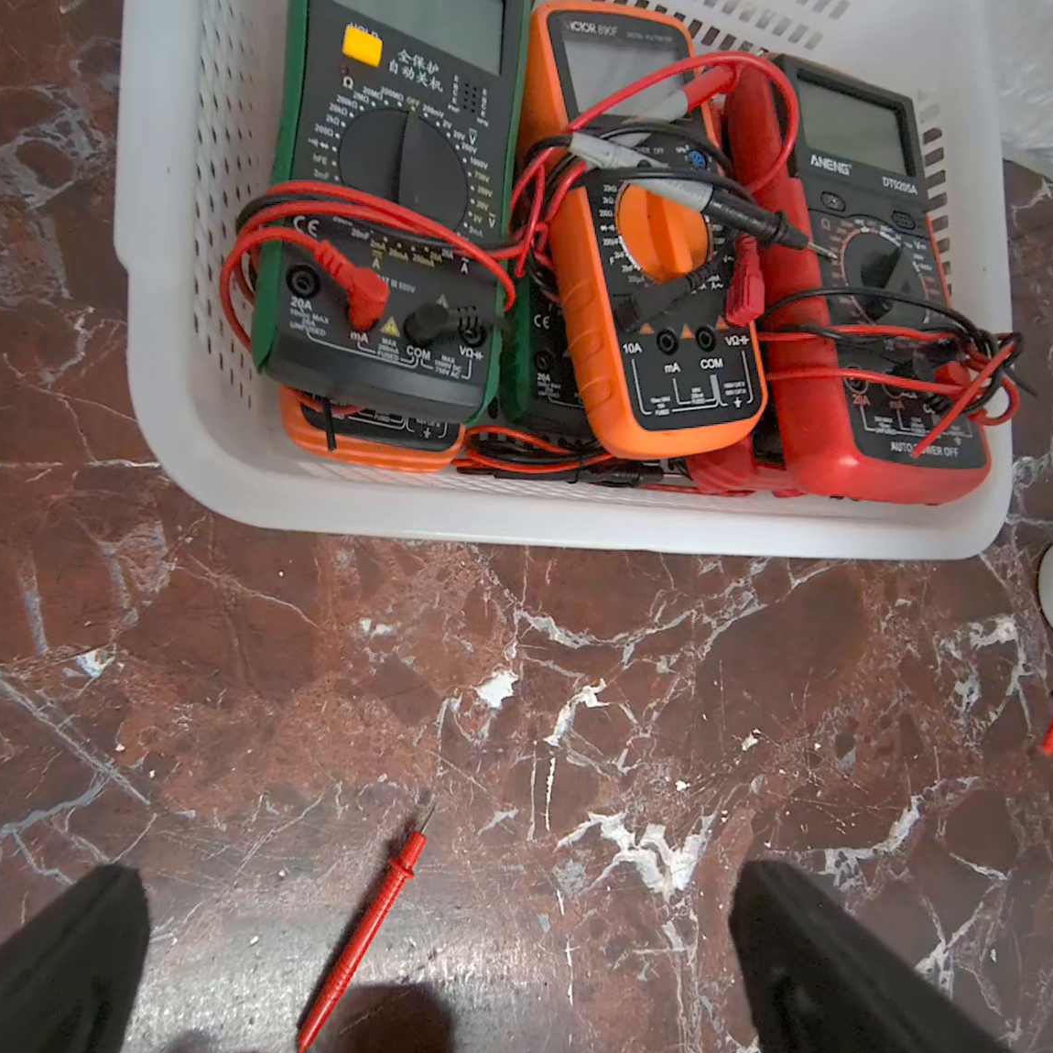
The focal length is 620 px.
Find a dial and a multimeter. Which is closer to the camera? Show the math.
Dial: pixel (396, 154), depth ≈ 20.0 cm
Multimeter: pixel (671, 383), depth ≈ 23.7 cm
Comparison: 20.0 < 23.7
Closer to the camera: dial
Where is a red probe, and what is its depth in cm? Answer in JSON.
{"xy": [402, 863], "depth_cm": 26.5}
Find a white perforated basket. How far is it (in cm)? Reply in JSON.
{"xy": [200, 89], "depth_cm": 17.6}
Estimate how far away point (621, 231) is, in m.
0.236
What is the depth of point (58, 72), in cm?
24.8
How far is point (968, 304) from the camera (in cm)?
27.7
